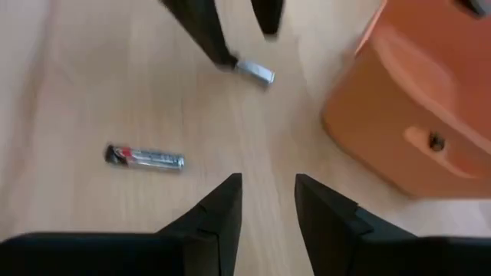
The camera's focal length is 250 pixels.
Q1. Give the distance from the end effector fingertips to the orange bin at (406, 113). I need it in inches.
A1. 3.4 in.

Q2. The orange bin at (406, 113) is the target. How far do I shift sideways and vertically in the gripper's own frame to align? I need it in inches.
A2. Right: 3.0 in / up: 0.9 in.

